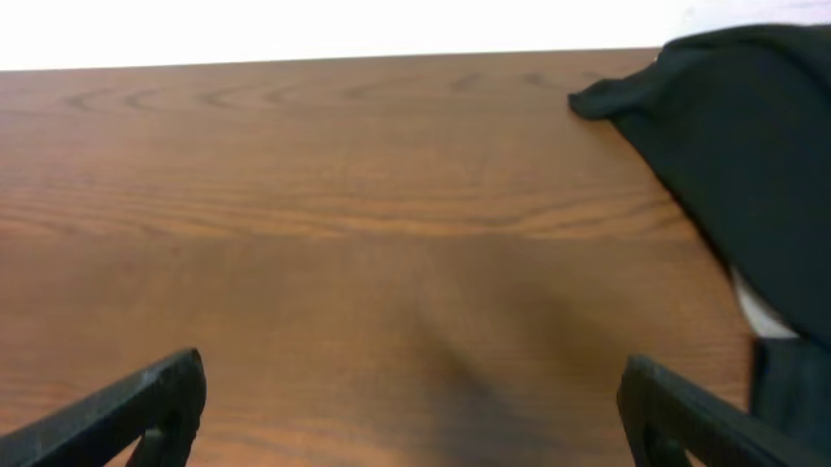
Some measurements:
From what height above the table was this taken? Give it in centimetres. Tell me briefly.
The camera is 26.6 centimeters above the table.
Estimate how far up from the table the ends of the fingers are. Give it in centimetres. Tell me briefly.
To bring its tips level with the table, the hand must descend 17.3 centimeters.
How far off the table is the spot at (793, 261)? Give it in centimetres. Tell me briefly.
Relative to the table, the height of the spot at (793, 261) is 3.2 centimeters.
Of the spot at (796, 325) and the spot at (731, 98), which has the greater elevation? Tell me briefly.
The one that's higher is the spot at (731, 98).
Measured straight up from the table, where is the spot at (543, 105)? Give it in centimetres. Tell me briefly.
Relative to the table, the height of the spot at (543, 105) is 0.0 centimeters.
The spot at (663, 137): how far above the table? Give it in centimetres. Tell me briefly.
The spot at (663, 137) is 1.8 centimeters above the table.
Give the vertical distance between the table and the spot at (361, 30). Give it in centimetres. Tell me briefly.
Relative to the table, the height of the spot at (361, 30) is 3.2 centimeters.
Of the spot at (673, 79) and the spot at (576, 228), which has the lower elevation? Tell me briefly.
Of the spot at (673, 79) and the spot at (576, 228), the spot at (576, 228) is lower.
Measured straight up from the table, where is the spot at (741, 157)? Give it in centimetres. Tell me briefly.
Relative to the table, the height of the spot at (741, 157) is 4.3 centimeters.
